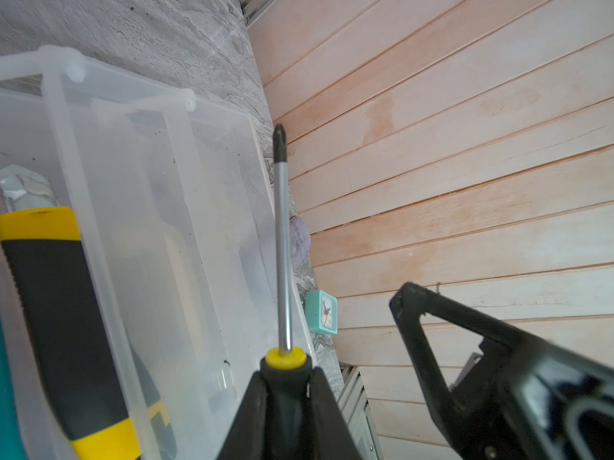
<question>Please report how much more distance separates the camera from pixel (372, 296) than from pixel (514, 204). No need to be exact.</question>
<answer>0.12 metres.</answer>
<question>Estimate the distance that separates pixel (439, 244) and pixel (292, 50). No need to be exact.</question>
<answer>0.44 metres.</answer>
<question>how far is it pixel (372, 296) to pixel (514, 204)
No need to be exact.</question>
<answer>0.27 metres.</answer>
<question>Out of pixel (189, 25) and pixel (382, 353), which one is the farther away?</question>
<answer>Pixel (382, 353).</answer>
<question>Can you estimate how far pixel (282, 61) is from pixel (189, 25)? No need to be exact.</question>
<answer>0.22 metres.</answer>
